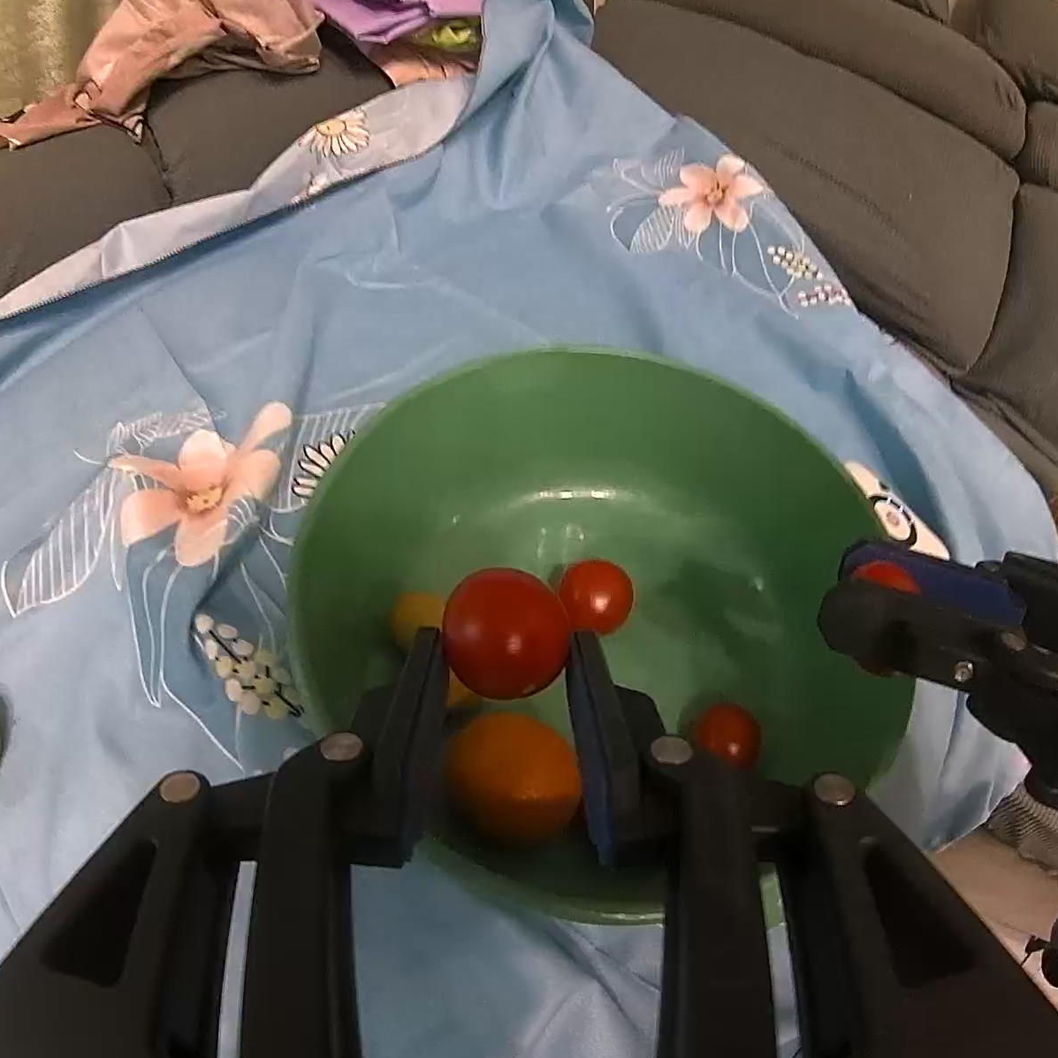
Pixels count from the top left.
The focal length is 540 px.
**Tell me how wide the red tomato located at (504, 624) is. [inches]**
Around 1.0 inches across.

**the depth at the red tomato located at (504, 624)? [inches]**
Approximately 4.2 inches.

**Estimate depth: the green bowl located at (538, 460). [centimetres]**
Somewhere near 23.7 centimetres.

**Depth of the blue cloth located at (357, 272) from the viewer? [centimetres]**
Close to 38.1 centimetres.

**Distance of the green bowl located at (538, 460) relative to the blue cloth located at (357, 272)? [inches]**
Around 10.0 inches.

